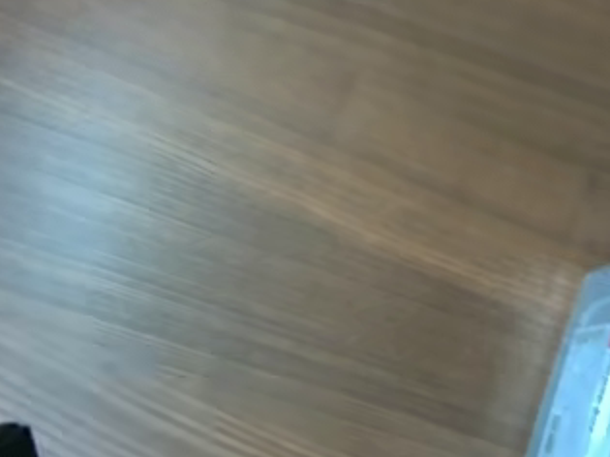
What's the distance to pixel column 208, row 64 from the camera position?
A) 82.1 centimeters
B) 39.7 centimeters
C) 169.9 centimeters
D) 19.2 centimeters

B) 39.7 centimeters

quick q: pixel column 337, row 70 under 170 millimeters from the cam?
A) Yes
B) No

B) No

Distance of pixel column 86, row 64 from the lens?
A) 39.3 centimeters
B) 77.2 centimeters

A) 39.3 centimeters

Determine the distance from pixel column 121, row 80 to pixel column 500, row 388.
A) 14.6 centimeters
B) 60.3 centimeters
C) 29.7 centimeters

C) 29.7 centimeters

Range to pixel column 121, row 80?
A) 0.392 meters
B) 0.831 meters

A) 0.392 meters

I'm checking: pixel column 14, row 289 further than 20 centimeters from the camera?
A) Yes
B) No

A) Yes

